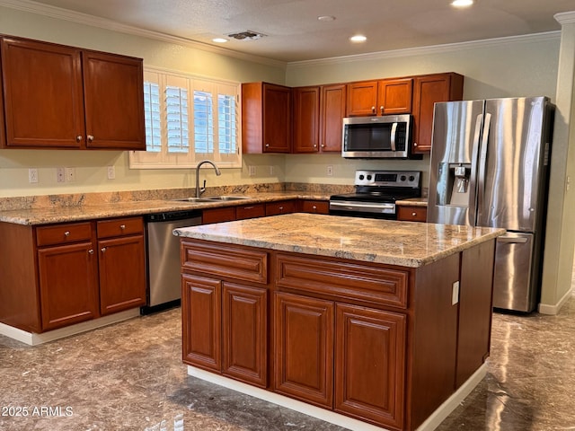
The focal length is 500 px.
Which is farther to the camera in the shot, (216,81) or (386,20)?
(216,81)

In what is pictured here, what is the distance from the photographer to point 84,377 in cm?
294

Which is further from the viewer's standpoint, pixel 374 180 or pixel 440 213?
pixel 374 180

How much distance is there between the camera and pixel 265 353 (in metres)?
2.53

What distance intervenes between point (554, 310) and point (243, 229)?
3000 mm

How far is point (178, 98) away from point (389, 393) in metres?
3.75

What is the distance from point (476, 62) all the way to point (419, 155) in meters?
1.07

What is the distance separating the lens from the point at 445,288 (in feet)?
7.64

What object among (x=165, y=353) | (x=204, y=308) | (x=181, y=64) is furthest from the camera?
(x=181, y=64)

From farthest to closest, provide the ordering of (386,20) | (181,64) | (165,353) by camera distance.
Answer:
1. (181,64)
2. (386,20)
3. (165,353)

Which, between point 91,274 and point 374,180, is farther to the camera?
point 374,180

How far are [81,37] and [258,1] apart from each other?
1.57 metres

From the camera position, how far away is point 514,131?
4031 millimetres

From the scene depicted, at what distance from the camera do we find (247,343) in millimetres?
2594

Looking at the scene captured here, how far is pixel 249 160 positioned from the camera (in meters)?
5.92

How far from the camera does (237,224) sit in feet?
9.78

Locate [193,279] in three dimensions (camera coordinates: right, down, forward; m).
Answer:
(-0.52, 0.36, 2.78)

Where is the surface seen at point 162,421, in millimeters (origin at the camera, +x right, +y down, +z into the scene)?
(-618, 1017, 2449)

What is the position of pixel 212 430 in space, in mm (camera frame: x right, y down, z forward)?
(-359, 1031, 2379)

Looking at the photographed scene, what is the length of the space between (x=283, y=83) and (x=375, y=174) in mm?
1732

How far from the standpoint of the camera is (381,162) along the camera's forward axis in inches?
222

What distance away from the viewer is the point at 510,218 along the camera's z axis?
412 cm

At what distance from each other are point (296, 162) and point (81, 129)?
3.07m
